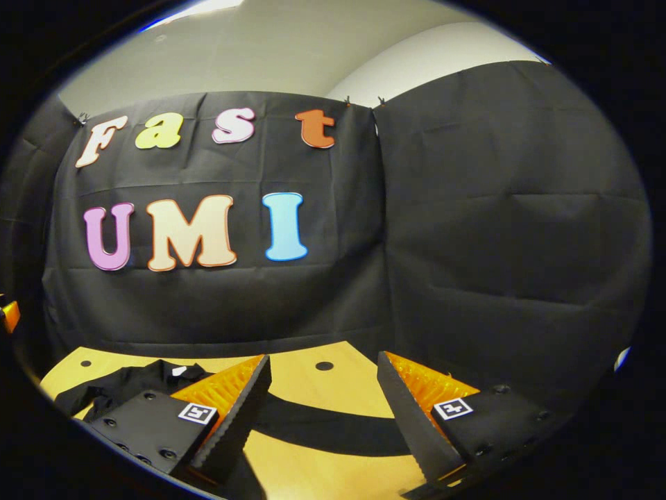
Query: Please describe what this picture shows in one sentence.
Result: A fisheye view shows the two jaws of a gripper above a light wooden table with black cloth on it, in front of black curtains bearing colorful letters that spell "Fast UMI".
Query: I want to know how far the point at [378, 327] is from the camera.
Result: ~101.2 cm
Query: Of the wooden tabletop at [295, 382] and the point at [268, 147], which sits deeper in the scene?
Result: The point at [268, 147]
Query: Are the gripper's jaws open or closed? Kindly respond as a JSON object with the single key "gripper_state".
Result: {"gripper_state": "open"}
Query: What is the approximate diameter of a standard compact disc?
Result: A standard compact disc is approximately 12 centimeters in diameter.
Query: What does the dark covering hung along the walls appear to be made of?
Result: The covering appears to be made of fabric.
